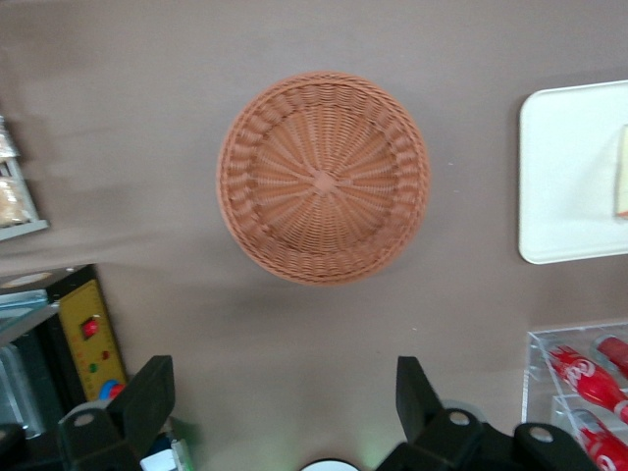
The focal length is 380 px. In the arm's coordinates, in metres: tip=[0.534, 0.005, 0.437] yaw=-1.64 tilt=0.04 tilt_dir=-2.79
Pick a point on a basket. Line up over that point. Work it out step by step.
Basket: at (324, 164)
Going straight down, the gripper lands at: (302, 219)
Gap right in the picture ≈ 0.034 m
Gap up in the picture ≈ 0.082 m
Picture right, in the arm's axes = (cos(yaw), sin(yaw)) = (cos(-1.64), sin(-1.64)) = (-0.069, -0.998)
Picture up, in the arm's axes = (-sin(yaw), cos(yaw)) = (0.998, -0.069)
Move = gap right * picture right + gap up * picture up = 0.034 * (-0.069, -0.998) + 0.082 * (0.998, -0.069) = (0.079, -0.040) m
Target = tip + move = (0.534, 0.005) + (0.079, -0.040) = (0.613, -0.035) m
Length of the move = sqrt(0.079^2 + (-0.040)^2) = 0.089 m
Already lined up (within 0.02 m)? 0.089 >= 0.02, so no
